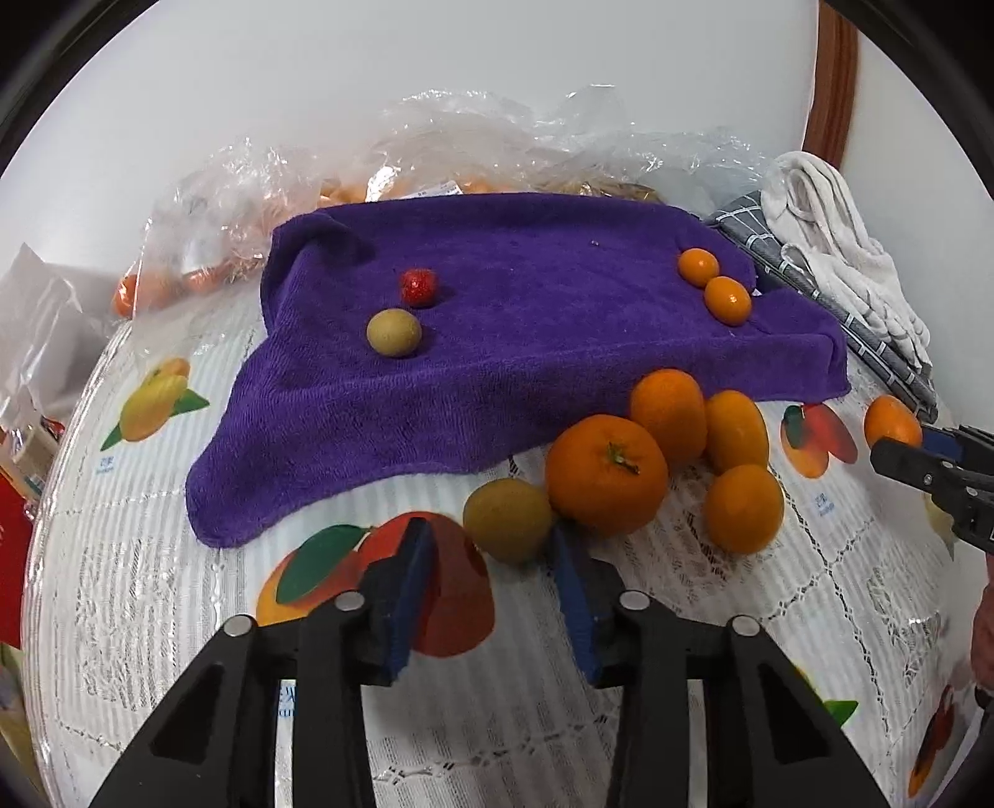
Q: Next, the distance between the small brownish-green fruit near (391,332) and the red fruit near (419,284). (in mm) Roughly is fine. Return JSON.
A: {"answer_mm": 44}
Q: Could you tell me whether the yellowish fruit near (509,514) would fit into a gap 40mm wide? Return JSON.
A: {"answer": true}
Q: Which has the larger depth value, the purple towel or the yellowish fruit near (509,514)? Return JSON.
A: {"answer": "purple towel"}
